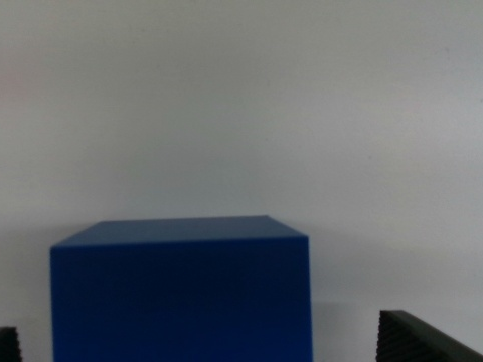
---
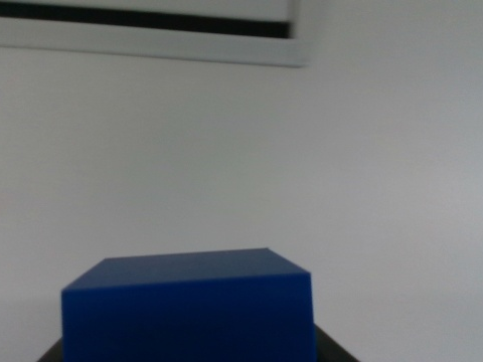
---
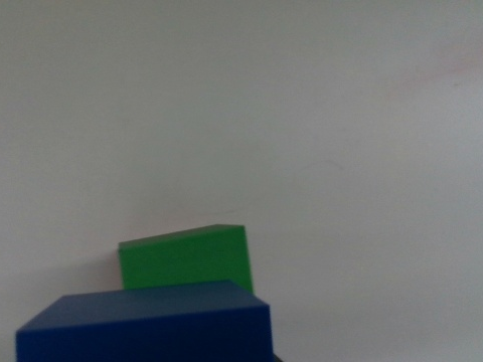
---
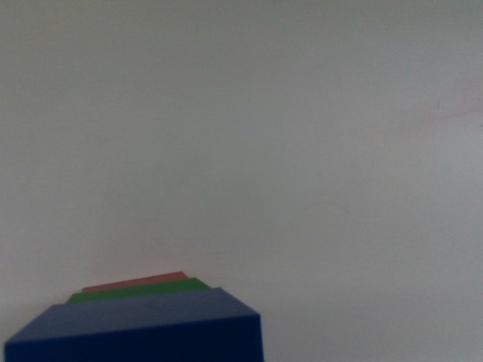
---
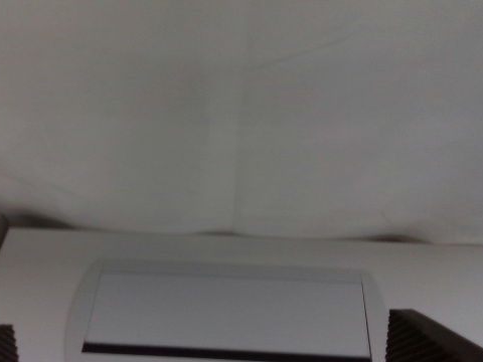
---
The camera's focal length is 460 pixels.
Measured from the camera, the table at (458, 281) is 0.545 m away.
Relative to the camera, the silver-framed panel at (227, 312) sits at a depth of 0.521 m.
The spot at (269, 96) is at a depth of 0.352 m.
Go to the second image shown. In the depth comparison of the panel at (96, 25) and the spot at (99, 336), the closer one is the spot at (99, 336).
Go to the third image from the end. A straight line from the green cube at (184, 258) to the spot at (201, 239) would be 0.012 m long.
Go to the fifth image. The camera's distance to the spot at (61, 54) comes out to 0.325 m.
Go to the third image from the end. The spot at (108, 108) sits 0.257 m from the camera.
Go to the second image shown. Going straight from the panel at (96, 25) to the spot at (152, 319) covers 0.198 m.
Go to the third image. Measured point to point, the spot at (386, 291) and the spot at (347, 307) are 0.026 m apart.
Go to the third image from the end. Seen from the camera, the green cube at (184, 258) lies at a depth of 0.219 m.
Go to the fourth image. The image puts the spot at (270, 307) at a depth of 0.238 m.
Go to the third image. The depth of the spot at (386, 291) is 0.280 m.
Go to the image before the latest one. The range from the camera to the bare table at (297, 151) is 0.234 m.
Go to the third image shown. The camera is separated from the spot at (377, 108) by 0.276 m.
